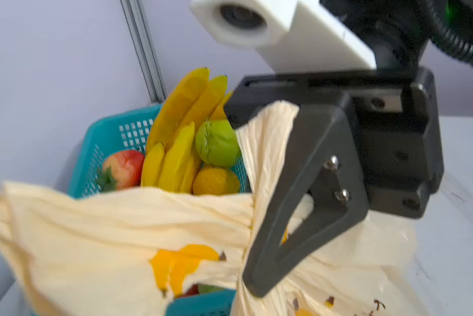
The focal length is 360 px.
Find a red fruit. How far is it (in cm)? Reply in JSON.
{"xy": [122, 167], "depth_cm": 53.6}
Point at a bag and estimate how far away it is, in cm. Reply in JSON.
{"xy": [186, 248], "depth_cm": 13.9}
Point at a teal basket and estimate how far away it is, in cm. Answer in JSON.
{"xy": [115, 134], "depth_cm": 61.9}
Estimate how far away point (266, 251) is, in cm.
15.2
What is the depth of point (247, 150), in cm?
16.6
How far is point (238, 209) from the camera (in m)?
0.153
